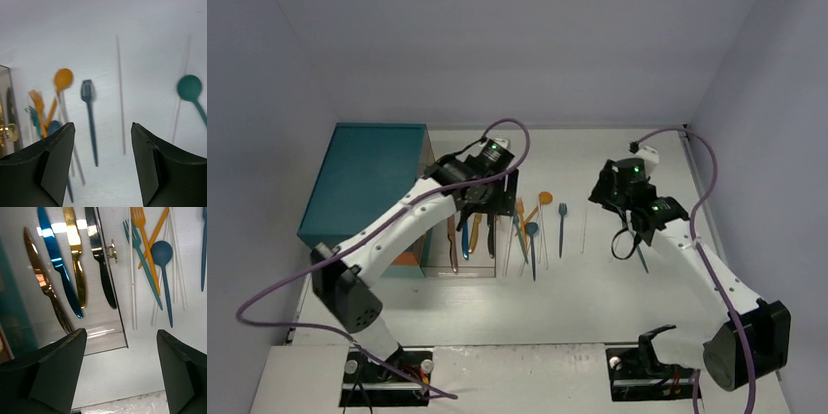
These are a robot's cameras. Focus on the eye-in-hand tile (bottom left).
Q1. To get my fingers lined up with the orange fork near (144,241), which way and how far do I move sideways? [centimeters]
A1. Right: 3.5 cm.

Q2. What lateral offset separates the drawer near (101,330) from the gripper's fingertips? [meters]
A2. Left: 0.050 m.

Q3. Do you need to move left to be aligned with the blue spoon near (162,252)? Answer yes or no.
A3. No.

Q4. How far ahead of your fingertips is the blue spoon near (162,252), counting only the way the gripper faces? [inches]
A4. 7.8 in.

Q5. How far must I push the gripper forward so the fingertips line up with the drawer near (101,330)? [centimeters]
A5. 11.5 cm.

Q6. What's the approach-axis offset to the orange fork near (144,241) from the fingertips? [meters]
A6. 0.210 m.

